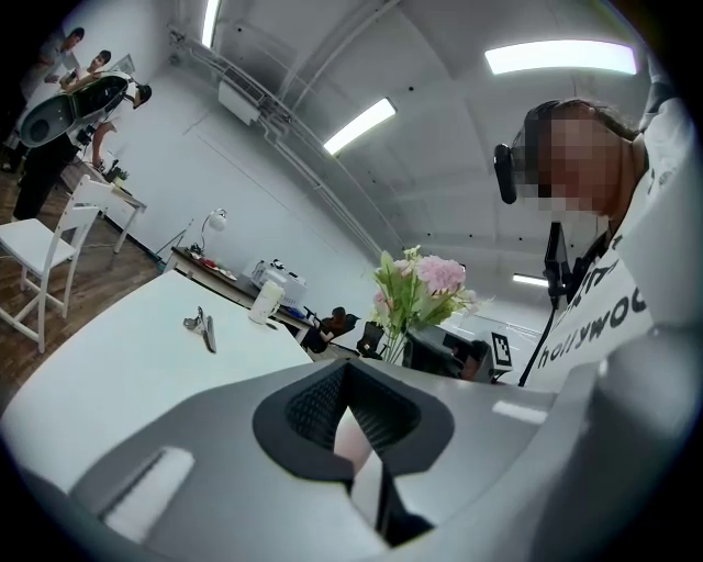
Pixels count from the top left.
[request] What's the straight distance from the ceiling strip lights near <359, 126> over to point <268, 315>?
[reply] Approx. 2.13 m.
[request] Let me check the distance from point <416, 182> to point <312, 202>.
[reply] Approx. 2.18 m.
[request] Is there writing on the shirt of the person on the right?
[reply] Yes, there is dark lettering on the shirt.
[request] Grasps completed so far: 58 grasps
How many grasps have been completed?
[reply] 58 grasps have been completed so far.
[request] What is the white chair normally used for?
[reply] Sitting on
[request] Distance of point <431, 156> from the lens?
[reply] Approx. 2.18 m.
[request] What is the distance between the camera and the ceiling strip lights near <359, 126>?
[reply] Approx. 1.50 m.
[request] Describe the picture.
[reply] A wide fisheye view from a gripper shows a white table with a small metal object on it, pink flowers, a person in headgear on the right, and other people near a white chair on the left.
